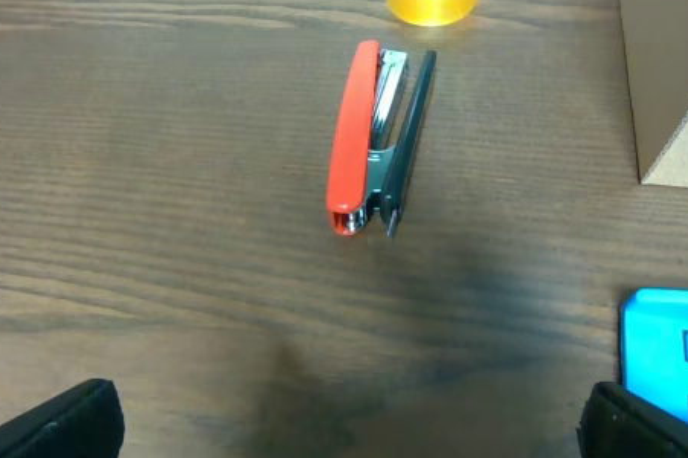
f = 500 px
what's the side-to-side gap from the fingers to the red stapler at column 368, row 165
Give it in mm. Answer: 9 millimeters to the right
From the fingertips, how far forward (along the gripper axis) is the red stapler at column 368, row 165? Give it in mm. Answer: ~126 millimeters
